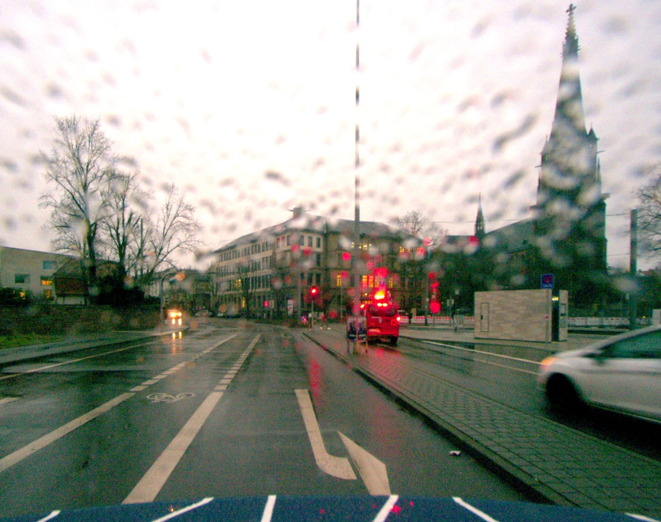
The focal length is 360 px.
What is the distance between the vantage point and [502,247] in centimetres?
7523

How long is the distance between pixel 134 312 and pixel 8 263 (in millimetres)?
59186

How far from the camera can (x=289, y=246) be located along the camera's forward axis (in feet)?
262

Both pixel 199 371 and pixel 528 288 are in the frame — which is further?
pixel 528 288

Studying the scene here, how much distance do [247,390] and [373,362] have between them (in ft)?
15.2

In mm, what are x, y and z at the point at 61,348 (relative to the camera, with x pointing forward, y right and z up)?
(15102, -12950, -4048)

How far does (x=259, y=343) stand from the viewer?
18717 mm

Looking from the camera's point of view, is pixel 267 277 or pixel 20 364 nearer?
pixel 20 364

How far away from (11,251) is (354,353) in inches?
3439

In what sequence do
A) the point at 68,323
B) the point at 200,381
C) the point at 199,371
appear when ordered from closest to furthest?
the point at 200,381 < the point at 199,371 < the point at 68,323

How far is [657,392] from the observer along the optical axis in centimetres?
451

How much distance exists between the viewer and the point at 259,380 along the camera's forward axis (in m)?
8.52

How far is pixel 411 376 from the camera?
8430mm

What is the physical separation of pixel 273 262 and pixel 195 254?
118ft

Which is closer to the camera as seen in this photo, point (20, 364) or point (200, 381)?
point (200, 381)

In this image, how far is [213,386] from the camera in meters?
7.73

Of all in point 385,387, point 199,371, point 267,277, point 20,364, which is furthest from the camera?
point 267,277

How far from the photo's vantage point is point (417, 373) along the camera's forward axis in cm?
900

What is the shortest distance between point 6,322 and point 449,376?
2757cm

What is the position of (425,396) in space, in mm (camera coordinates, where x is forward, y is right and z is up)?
(6565, 1660, -2442)

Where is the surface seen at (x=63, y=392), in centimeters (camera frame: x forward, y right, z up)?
(696, -603, -290)

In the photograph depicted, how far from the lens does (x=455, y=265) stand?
76445mm

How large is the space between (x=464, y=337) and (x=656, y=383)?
69.0 feet
